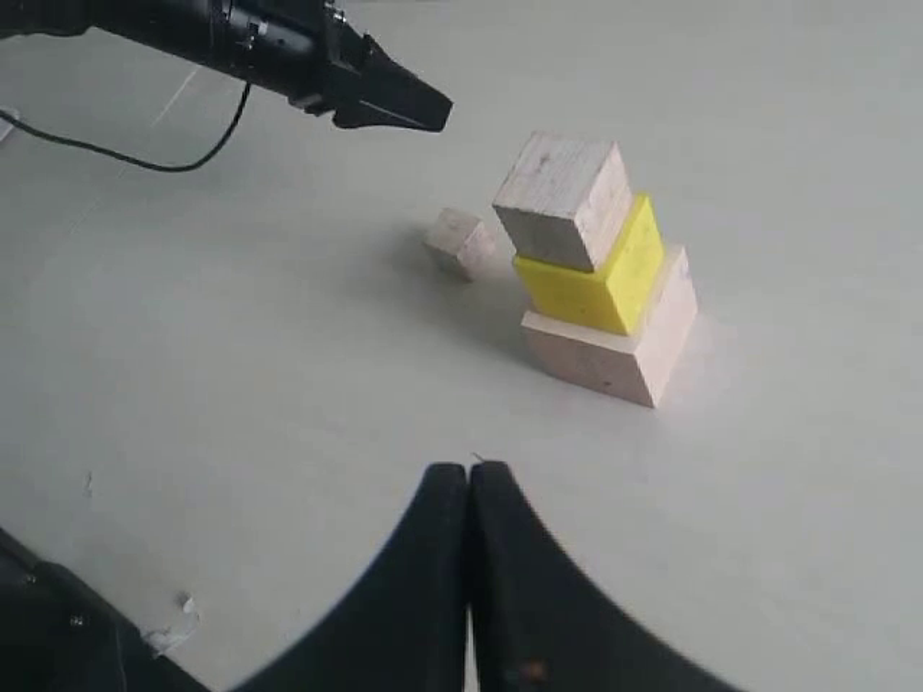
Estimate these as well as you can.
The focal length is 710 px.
Question: Is the smallest wood cube at x=459, y=244 wider than a width of 2.8 cm?
1: No
2: Yes
Answer: 2

Question: To get the small wood cube at x=563, y=202 over to the smallest wood cube at x=459, y=244, would it have to move closer to the camera or farther from the camera?
1: farther
2: closer
Answer: 1

Question: At a 3 cm opening, is the small wood cube at x=563, y=202 narrow enough for the gripper fingers?
1: Yes
2: No
Answer: 2

